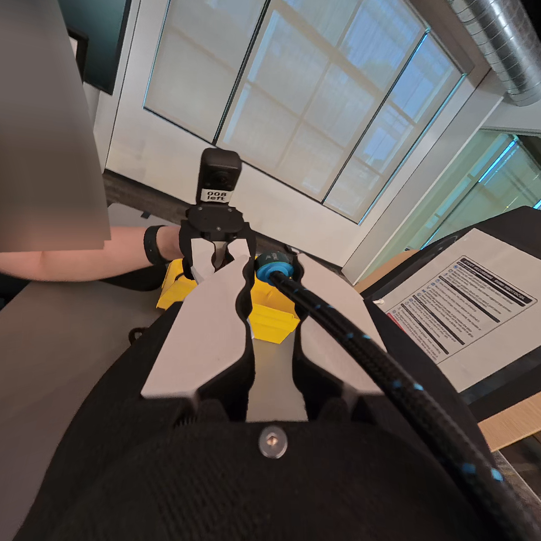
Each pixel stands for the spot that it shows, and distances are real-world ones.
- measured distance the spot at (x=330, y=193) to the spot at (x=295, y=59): 4.8 feet.
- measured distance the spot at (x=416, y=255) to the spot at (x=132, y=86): 9.5 feet.
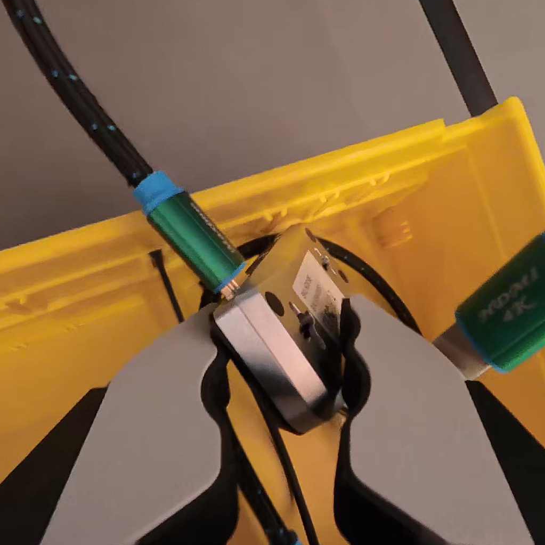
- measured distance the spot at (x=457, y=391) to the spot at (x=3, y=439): 0.7 feet.
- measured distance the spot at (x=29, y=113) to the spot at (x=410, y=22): 0.7 feet.
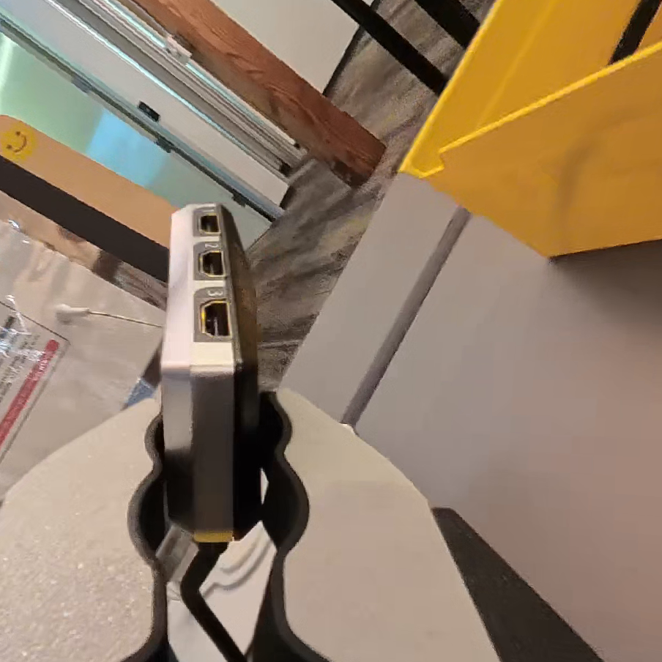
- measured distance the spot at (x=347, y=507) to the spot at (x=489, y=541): 0.7 feet.
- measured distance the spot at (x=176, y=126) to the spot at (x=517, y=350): 13.7 feet.
